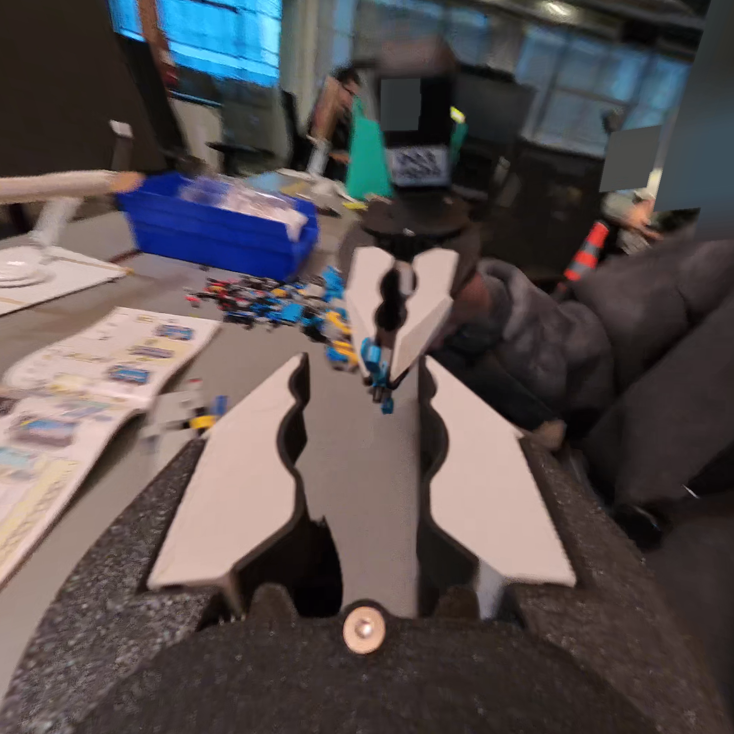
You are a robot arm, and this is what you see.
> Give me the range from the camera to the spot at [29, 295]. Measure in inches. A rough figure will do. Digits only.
18
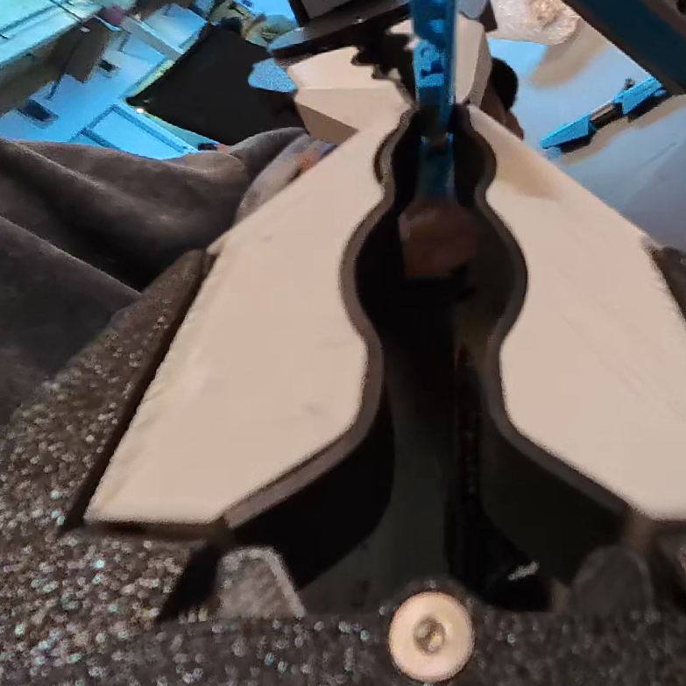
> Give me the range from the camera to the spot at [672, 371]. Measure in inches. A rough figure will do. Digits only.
3
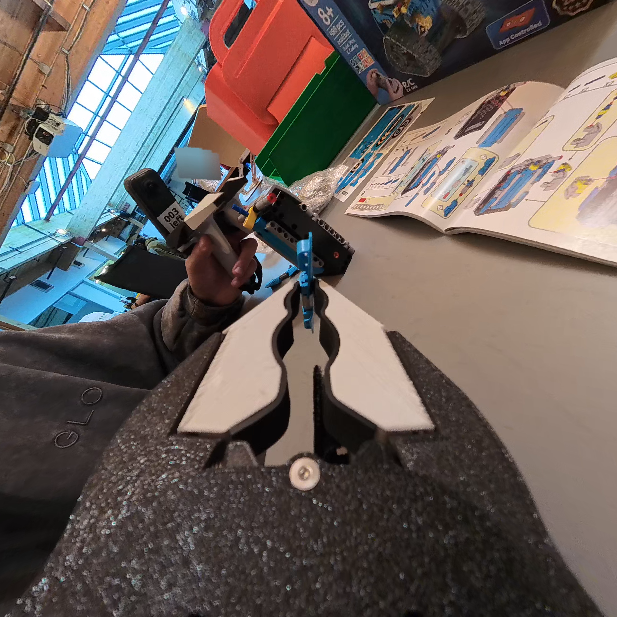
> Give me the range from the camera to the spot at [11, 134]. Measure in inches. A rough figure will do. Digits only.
140
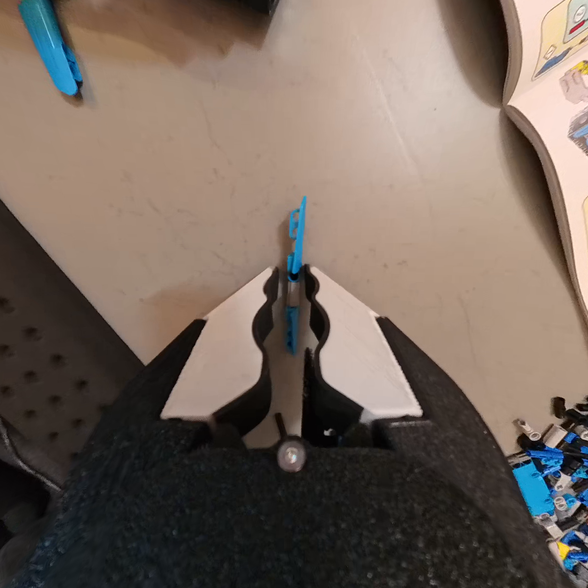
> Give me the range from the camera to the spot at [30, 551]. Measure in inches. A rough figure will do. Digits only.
8
